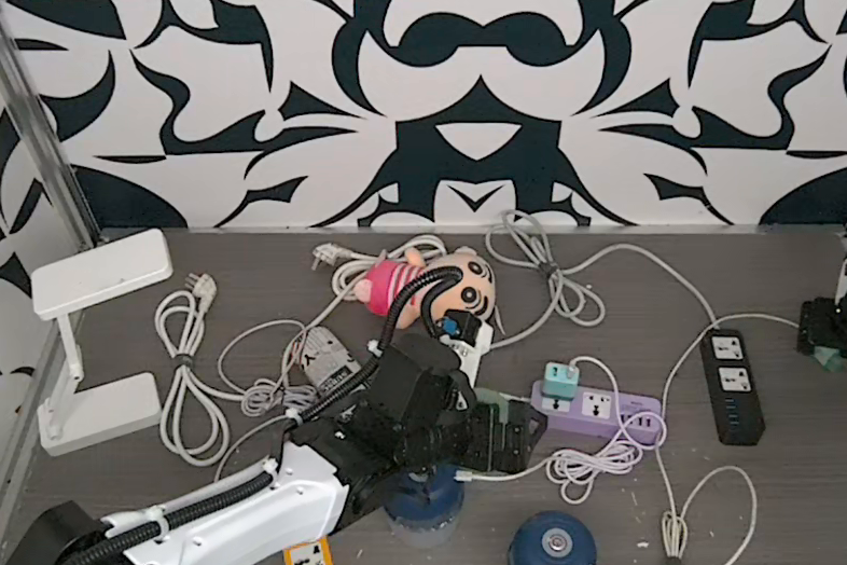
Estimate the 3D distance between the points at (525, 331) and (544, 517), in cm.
32.4
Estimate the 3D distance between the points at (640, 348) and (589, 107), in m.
0.333
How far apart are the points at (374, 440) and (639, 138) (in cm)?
68.3
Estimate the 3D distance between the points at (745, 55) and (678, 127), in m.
0.130
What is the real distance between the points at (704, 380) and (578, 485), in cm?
24.2
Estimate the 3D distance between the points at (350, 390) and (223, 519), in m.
0.188
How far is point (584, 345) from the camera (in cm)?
110.1
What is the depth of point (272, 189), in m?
1.202
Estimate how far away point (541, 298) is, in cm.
112.4
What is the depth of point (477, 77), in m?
1.072
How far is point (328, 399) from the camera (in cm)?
68.1
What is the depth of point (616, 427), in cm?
96.4
